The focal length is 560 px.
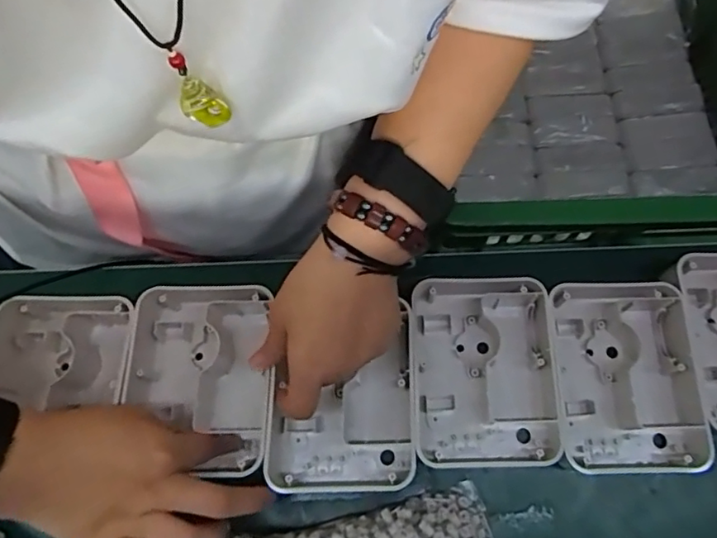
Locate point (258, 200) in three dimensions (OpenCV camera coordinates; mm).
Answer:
(-66, -47, 379)

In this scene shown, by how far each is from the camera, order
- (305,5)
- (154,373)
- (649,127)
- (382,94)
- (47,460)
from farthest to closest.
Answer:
(649,127) > (154,373) > (47,460) > (382,94) > (305,5)

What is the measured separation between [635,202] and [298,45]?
0.31m

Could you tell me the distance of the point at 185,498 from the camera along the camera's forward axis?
0.34 metres

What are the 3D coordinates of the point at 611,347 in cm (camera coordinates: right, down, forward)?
(19.4, 5.9, 41.4)

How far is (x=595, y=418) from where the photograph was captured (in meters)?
0.40

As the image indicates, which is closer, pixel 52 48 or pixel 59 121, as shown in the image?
pixel 52 48

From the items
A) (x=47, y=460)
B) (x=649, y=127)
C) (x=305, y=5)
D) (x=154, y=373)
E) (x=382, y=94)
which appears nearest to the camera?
(x=305, y=5)

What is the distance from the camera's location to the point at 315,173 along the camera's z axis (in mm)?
374

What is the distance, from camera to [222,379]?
432 mm

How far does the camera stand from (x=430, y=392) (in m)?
0.41

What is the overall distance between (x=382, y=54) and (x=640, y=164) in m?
0.64

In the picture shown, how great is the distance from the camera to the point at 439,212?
30.7cm

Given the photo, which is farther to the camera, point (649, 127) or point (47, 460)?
point (649, 127)

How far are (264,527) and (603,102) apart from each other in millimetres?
696

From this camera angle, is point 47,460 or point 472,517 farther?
point 472,517

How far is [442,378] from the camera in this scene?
418 mm

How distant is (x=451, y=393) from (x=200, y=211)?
219 millimetres

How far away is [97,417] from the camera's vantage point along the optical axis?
0.33 meters

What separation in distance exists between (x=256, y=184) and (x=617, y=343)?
0.29 meters

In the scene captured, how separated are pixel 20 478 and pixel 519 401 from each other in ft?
1.01

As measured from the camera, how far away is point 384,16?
0.21 metres

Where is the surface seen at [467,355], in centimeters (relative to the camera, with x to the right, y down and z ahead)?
(8.4, 6.5, 42.4)
